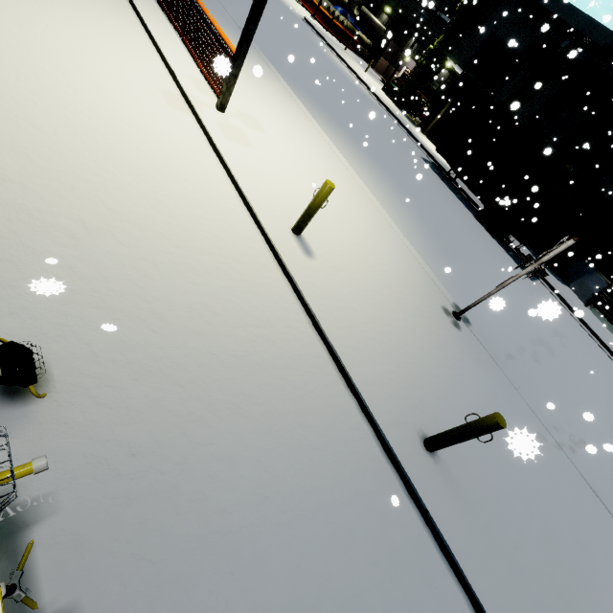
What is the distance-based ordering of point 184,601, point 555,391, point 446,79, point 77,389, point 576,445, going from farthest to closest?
point 446,79 → point 555,391 → point 576,445 → point 77,389 → point 184,601

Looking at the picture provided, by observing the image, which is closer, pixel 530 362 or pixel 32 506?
pixel 32 506

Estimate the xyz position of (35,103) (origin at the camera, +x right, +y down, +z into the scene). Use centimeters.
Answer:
(-388, -290, 439)

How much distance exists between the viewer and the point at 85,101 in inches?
198

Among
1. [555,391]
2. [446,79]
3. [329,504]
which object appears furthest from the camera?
[446,79]

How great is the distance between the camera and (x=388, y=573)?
329 cm

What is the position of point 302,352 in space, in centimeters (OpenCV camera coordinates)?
(-6, 67, 444)

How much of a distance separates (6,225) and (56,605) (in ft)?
11.1

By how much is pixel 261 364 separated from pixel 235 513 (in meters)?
1.61

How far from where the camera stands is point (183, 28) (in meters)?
8.43

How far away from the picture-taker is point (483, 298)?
743 cm

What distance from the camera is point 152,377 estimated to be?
3117 mm

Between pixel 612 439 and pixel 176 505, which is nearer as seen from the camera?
pixel 176 505

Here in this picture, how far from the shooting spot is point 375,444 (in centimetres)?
422

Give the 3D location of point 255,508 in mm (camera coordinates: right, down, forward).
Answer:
(-493, 1940, 2949)

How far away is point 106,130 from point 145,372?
420 cm

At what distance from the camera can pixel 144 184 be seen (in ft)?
15.3

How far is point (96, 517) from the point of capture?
2318 millimetres

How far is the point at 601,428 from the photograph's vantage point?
9.90 metres

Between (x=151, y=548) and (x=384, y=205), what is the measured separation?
1079 centimetres

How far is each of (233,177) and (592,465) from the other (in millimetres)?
11236

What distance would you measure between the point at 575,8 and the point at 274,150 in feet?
85.8
